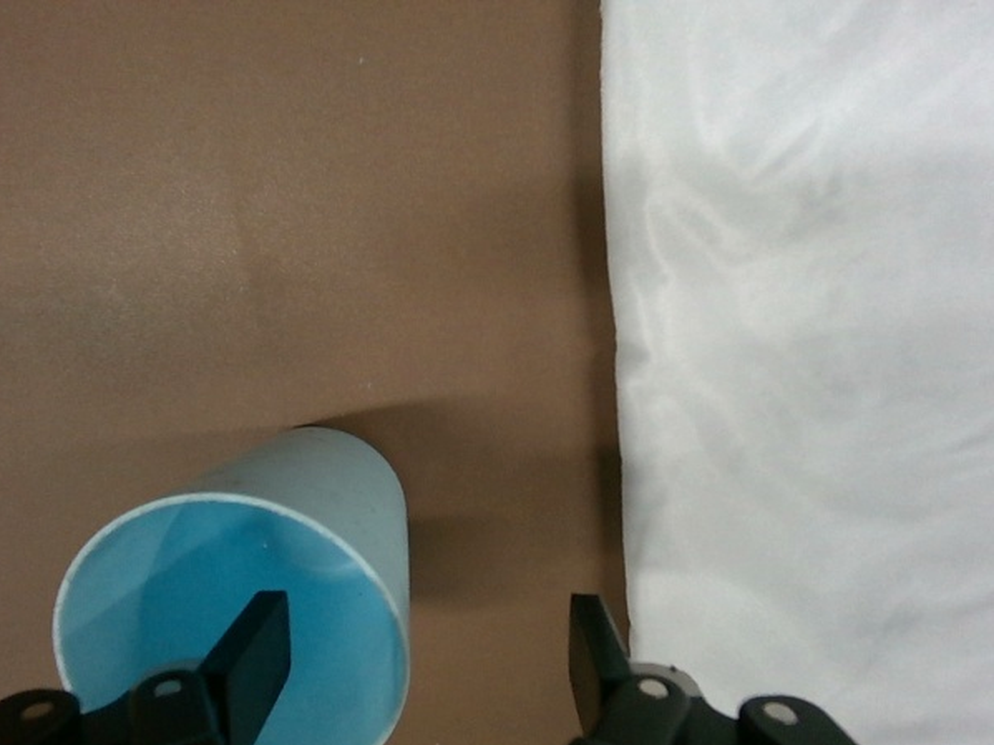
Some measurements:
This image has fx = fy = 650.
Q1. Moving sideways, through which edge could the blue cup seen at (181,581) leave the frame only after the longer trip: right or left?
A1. right

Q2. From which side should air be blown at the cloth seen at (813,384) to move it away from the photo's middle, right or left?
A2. left

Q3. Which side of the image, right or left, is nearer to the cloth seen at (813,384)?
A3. right

